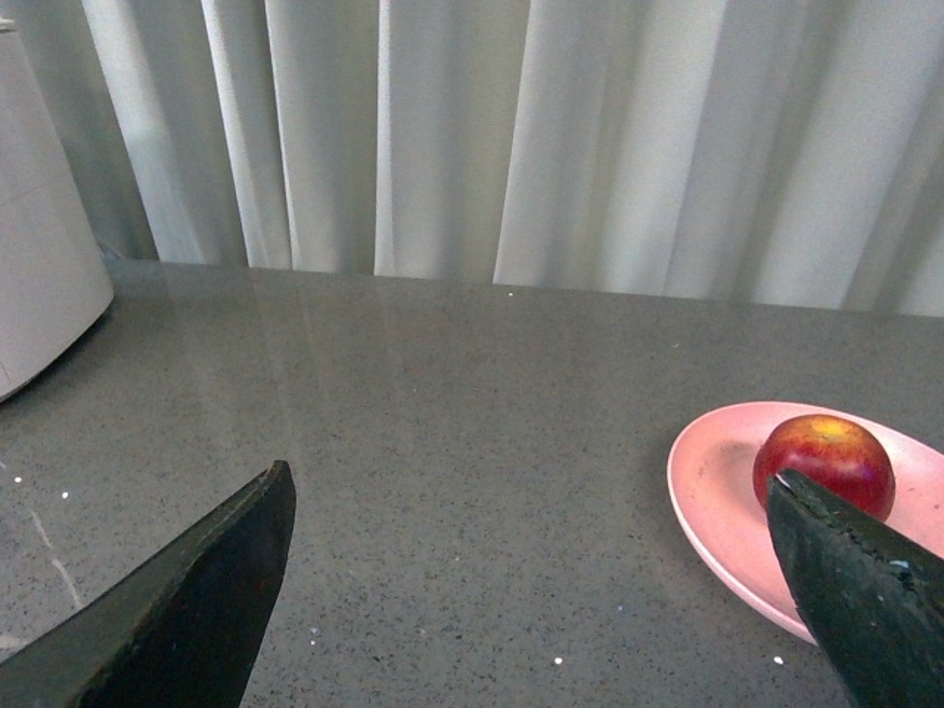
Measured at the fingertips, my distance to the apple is 34 cm.
